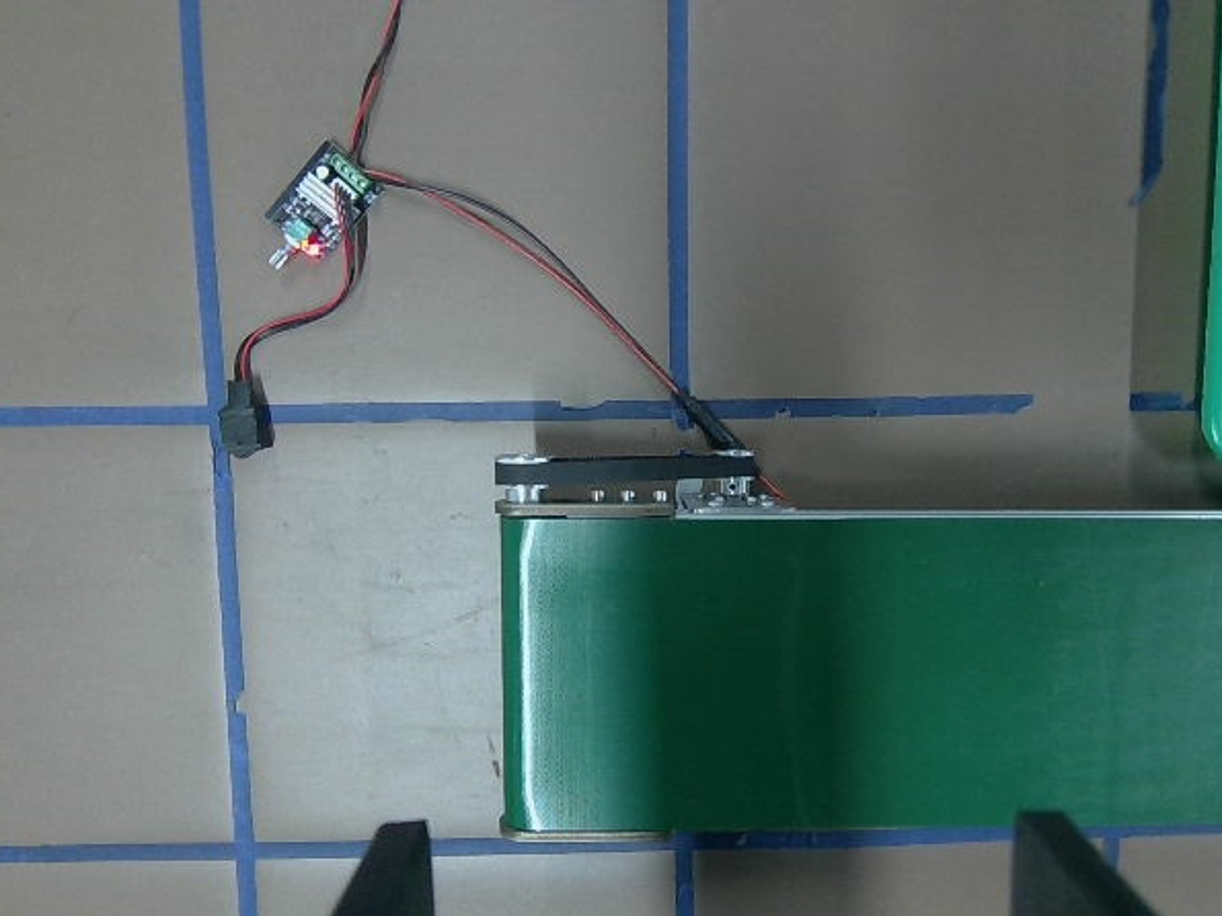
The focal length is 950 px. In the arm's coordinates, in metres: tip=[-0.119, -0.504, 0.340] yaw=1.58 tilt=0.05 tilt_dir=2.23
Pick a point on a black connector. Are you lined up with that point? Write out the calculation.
Black connector: at (245, 420)
Where the gripper would land: (651, 573)
Gap right in the picture ≈ -0.198 m
Gap up in the picture ≈ 0.075 m
Picture right, in the arm's axes = (cos(yaw), sin(yaw)) = (cos(1.58), sin(1.58)) = (-0.009, 1.000)
Picture up, in the arm's axes = (-sin(yaw), cos(yaw)) = (-1.000, -0.009)
Move = gap right × picture right + gap up × picture up = -0.198 × (-0.009, 1.000) + 0.075 × (-1.000, -0.009) = (-0.073, -0.199) m
New position = tip + move = (-0.119, -0.504) + (-0.073, -0.199) = (-0.192, -0.703) m
Distance to move = √((-0.073)² + (-0.199)²) = 0.212 m
Lined up (within 0.02 m)? 0.212 ≥ 0.02, so no
